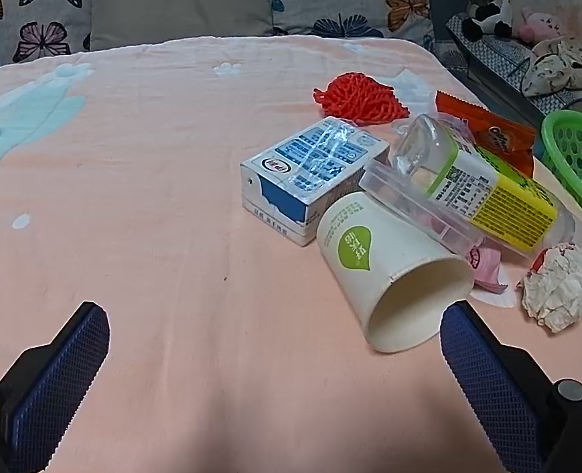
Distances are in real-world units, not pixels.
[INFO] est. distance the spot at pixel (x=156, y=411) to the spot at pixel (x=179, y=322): 6.0 cm.
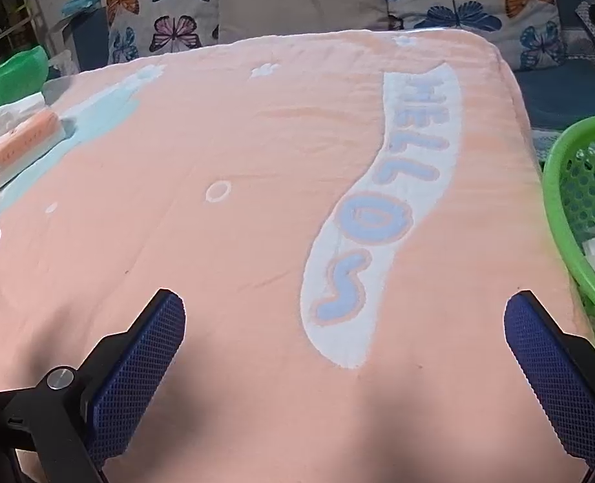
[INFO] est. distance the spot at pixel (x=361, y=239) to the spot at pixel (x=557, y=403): 22.0 cm.
